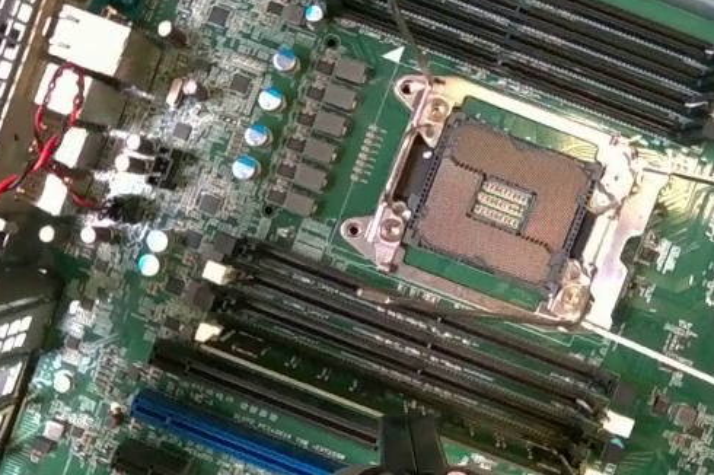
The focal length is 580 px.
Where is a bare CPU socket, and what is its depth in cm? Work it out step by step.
Pixel: (501, 198)
Opposite edges: (428, 176), (578, 230)
Size in pixels = sqrt((578 - 428)**2 + (230 - 176)**2) = 159 px
True size ~ 5.8 cm
Distance from the camera = focal length * true size / size in pixels = 580 * 5.8 / 159 = 21.2 cm
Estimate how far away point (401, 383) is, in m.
0.21
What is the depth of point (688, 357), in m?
0.21
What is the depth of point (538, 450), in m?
0.20
